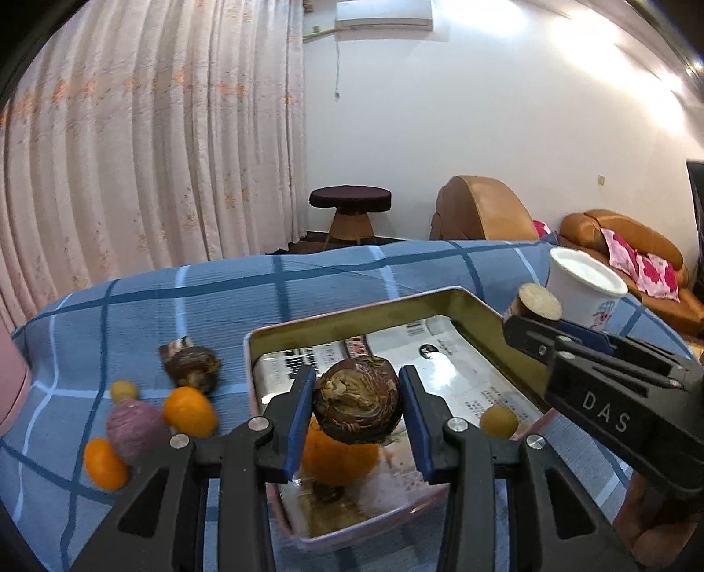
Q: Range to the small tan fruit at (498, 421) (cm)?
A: ~14.6 centimeters
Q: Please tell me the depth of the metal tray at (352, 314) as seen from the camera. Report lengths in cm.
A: ~21.7 centimeters
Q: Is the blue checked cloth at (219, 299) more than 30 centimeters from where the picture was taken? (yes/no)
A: No
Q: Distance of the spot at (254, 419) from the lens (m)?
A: ~0.078 meters
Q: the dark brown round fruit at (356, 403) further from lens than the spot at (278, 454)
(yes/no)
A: Yes
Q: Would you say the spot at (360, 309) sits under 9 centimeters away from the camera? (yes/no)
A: No
